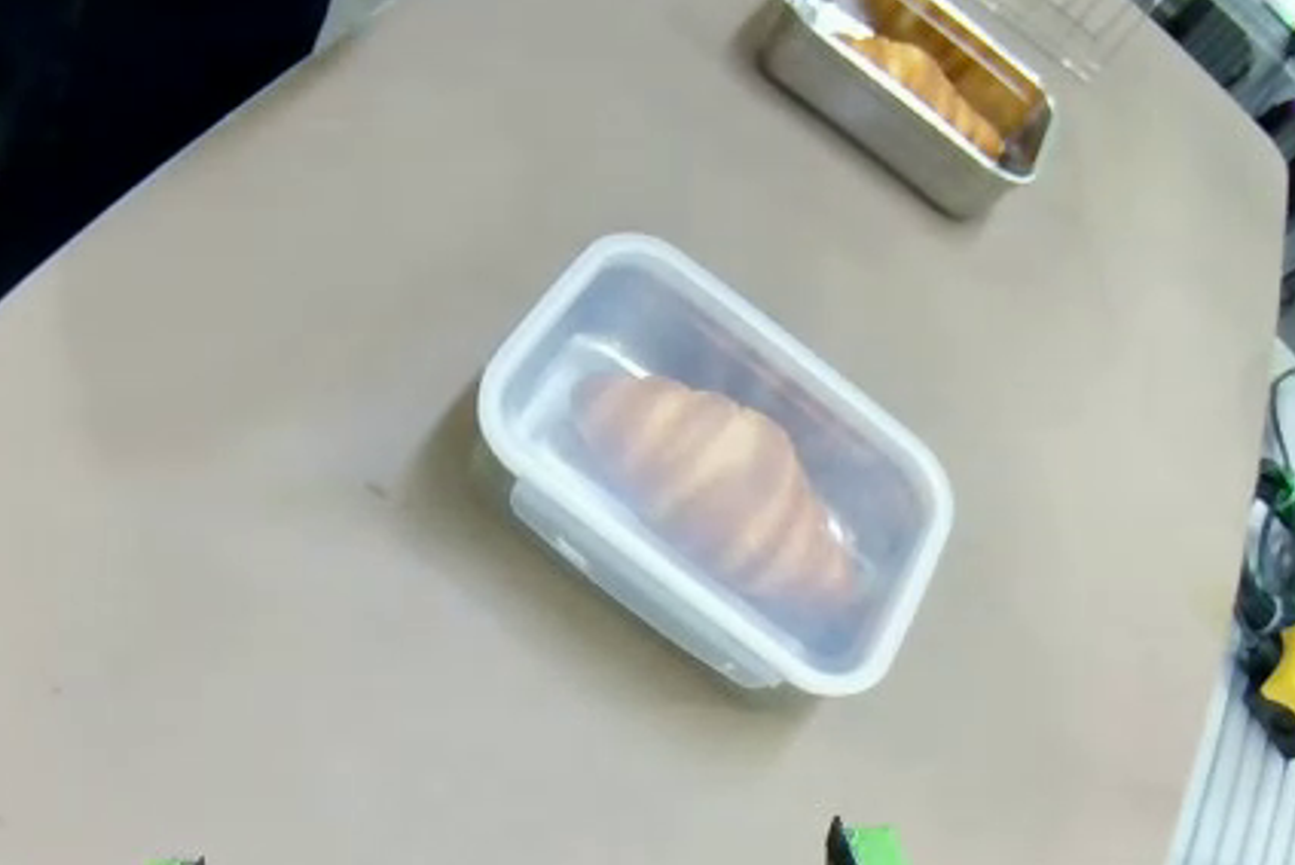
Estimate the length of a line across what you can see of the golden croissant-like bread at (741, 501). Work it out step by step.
Real size ≈ 13.3 cm
Edges: (618, 377), (842, 602)
Apparent size = √((842 - 618)² + (602 - 377)²) = 317 px
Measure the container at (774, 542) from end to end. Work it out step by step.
Real size ≈ 19.2 cm
Edges: (524, 323), (906, 632)
Apparent size = √((906 - 524)² + (632 - 323)²) = 491 px
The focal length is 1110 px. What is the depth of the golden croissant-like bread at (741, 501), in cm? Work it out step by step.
Distance from the camera = focal length · real size / apparent size = 1110 · 13.3 / 317 = 46.6 cm
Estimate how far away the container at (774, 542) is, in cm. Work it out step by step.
Distance from the camera = focal length · real size / apparent size = 1110 · 19.2 / 491 = 43.4 cm
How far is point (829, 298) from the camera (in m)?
0.551
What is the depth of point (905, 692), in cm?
47.7
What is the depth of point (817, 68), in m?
0.570
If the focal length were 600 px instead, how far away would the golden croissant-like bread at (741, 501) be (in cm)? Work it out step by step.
Distance from the camera = focal length · real size / apparent size = 600 · 13.3 / 317 = 25.2 cm
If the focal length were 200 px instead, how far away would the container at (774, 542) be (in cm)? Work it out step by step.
Distance from the camera = focal length · real size / apparent size = 200 · 19.2 / 491 = 7.8 cm
